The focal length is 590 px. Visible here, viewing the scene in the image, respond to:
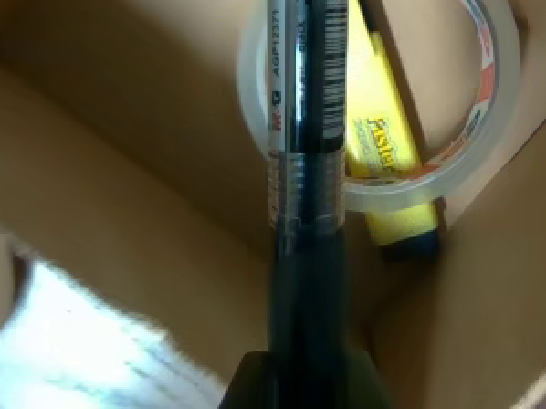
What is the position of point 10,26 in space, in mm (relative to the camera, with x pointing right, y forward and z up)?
(-95, 216, 65)

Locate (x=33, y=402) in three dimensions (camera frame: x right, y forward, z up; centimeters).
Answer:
(-10.3, 26.3, -8.5)

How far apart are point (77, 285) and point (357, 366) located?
0.243 ft

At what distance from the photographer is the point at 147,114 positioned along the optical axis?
0.225m

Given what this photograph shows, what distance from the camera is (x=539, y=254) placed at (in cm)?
16.9

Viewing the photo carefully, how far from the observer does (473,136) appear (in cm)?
19.7

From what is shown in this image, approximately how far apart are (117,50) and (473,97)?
13.3cm

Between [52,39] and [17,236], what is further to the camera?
[52,39]

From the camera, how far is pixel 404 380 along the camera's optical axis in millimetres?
192

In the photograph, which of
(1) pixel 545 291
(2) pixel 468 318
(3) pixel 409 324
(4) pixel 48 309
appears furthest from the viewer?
(4) pixel 48 309

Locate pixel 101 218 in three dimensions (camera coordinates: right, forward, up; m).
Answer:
(-0.048, 0.170, -0.004)

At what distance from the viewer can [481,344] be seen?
168 mm

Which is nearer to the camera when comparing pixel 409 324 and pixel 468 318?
pixel 468 318

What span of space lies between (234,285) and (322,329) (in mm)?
111

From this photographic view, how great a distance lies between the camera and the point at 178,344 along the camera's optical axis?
0.464 feet

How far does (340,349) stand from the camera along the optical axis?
0.087 meters

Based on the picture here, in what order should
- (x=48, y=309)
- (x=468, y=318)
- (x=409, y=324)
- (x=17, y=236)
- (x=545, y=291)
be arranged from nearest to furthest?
1. (x=17, y=236)
2. (x=545, y=291)
3. (x=468, y=318)
4. (x=409, y=324)
5. (x=48, y=309)

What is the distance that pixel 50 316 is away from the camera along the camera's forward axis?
0.824ft

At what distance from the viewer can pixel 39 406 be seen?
0.263 m

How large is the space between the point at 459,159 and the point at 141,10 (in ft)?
0.411

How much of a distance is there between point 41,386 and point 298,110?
229 millimetres

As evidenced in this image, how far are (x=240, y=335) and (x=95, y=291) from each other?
45mm

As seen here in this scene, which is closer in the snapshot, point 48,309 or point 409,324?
point 409,324
